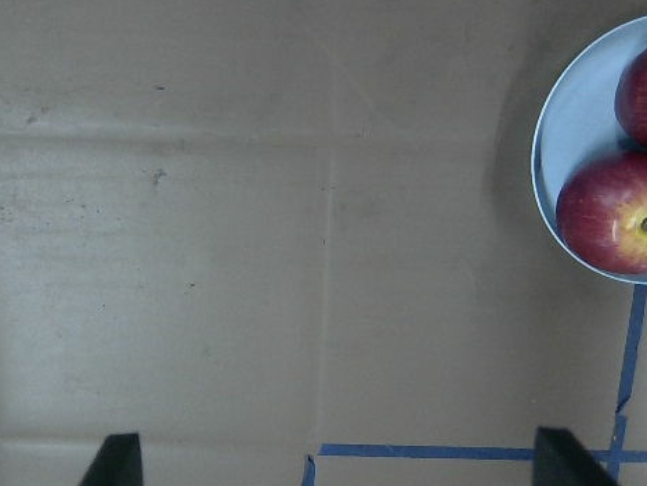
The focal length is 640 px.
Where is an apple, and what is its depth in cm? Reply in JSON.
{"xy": [629, 207], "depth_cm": 38.8}
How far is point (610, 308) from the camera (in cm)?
47.3
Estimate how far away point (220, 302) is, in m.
0.47
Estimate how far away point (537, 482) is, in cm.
14.5
